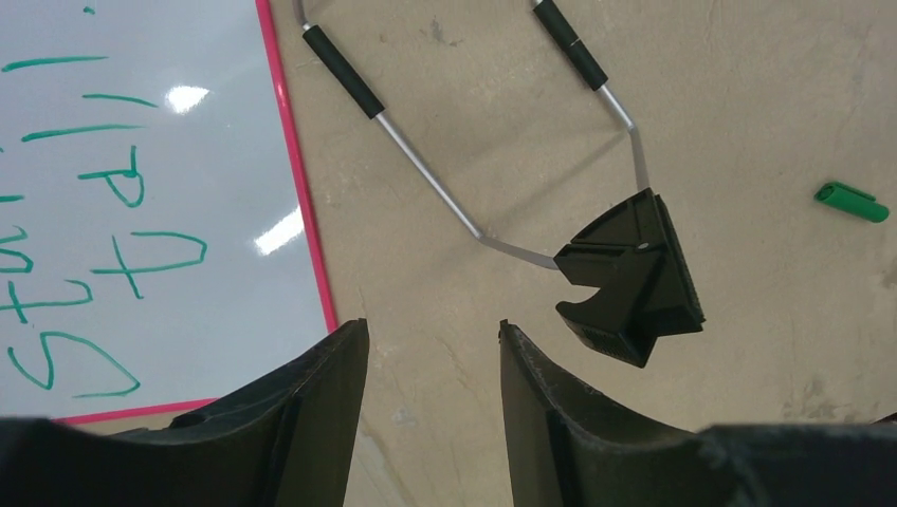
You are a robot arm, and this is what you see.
Since the whiteboard near (x=139, y=100) won't move, the green cap near (x=839, y=195) must go to the left in the image to meet it.
The whiteboard near (x=139, y=100) is the target; the vertical direction the green cap near (x=839, y=195) needs to travel in the image is up.
